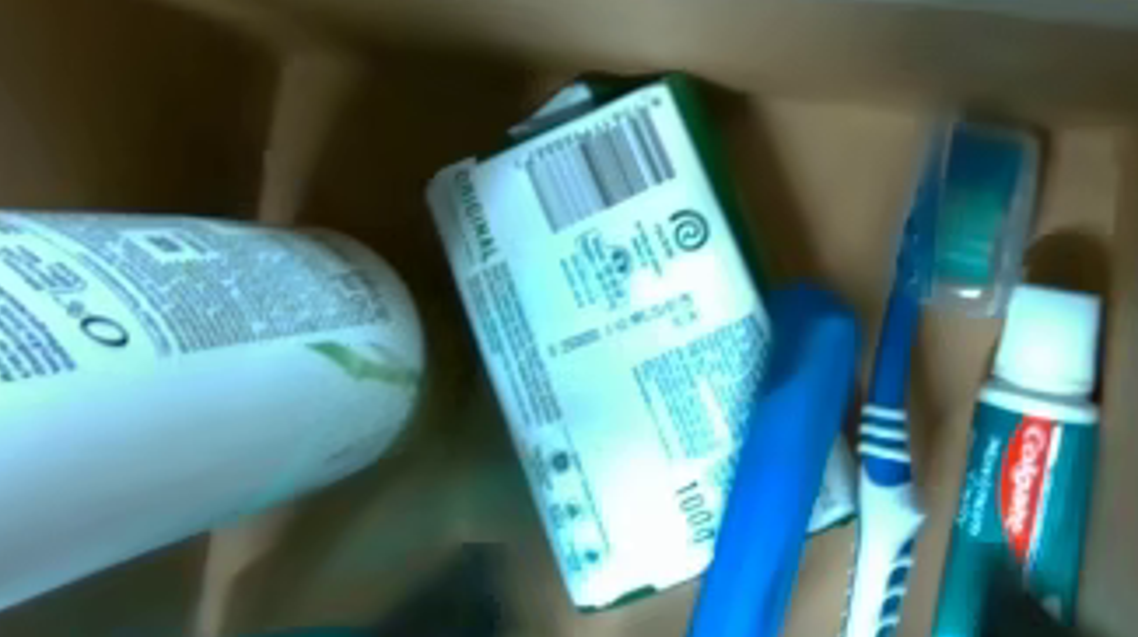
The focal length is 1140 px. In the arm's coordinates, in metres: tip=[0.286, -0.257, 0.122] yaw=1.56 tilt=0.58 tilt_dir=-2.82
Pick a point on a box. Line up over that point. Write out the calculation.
Box: at (117, 50)
Spot straight below the gripper: (862, 440)
Error right in the image: about -0.127 m
Error up in the image: about 0.067 m
Image right, in the arm's axes = (cos(yaw), sin(yaw)) = (cos(1.56), sin(1.56)) = (0.011, 1.000)
Image up, in the arm's axes = (-sin(yaw), cos(yaw)) = (-1.000, 0.011)
Move = error right * image right + error up * image up = -0.127 * (0.011, 1.000) + 0.067 * (-1.000, 0.011) = (-0.068, -0.126) m
Goal = tip + move = (0.286, -0.257) + (-0.068, -0.126) = (0.218, -0.383) m
Distance to move = sqrt((-0.068)^2 + (-0.126)^2) = 0.143 m
Lined up already (within 0.02 m)? 0.143 >= 0.02, so no
